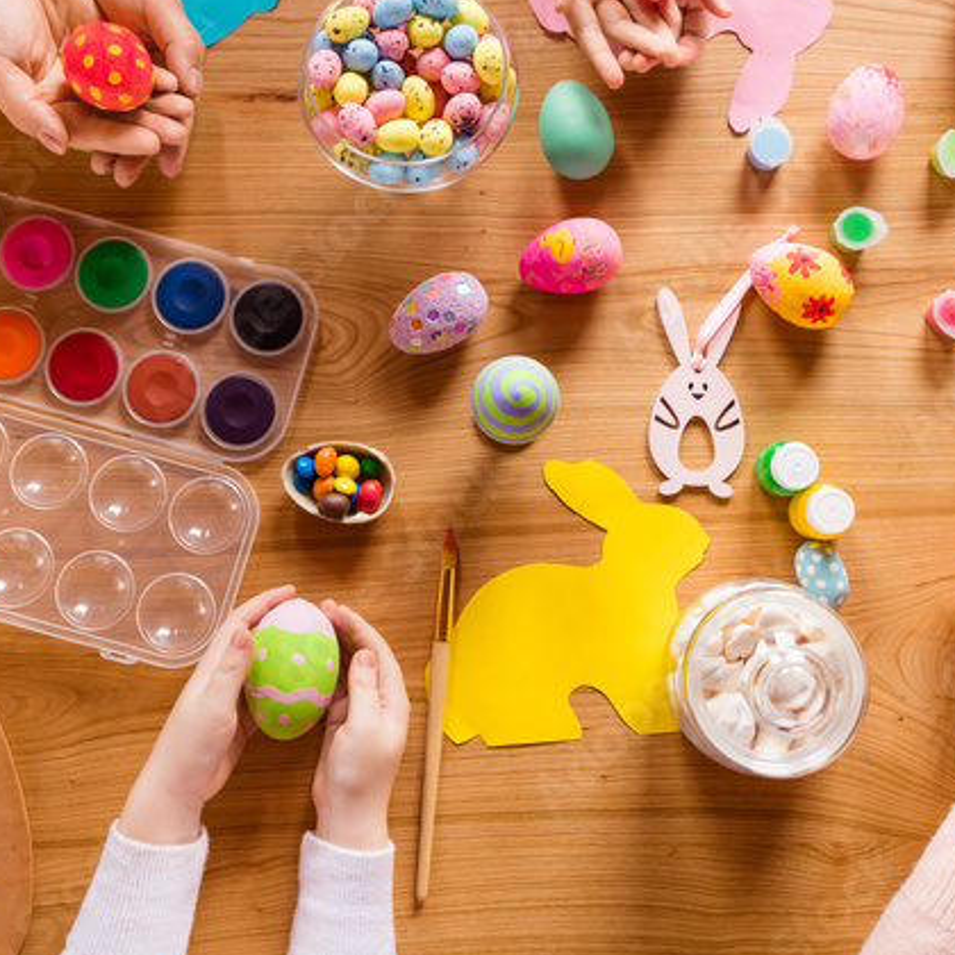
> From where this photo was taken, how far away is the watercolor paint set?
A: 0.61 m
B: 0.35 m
A: 0.61 m
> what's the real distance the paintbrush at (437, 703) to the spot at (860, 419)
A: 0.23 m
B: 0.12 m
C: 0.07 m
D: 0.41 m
A: 0.23 m
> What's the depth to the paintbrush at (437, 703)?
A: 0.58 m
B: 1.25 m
A: 0.58 m
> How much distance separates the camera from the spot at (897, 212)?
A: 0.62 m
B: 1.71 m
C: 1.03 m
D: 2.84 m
A: 0.62 m
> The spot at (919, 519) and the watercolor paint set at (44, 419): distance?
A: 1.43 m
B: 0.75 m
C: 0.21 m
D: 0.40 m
D: 0.40 m
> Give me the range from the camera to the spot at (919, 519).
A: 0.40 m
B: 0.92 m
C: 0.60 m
C: 0.60 m
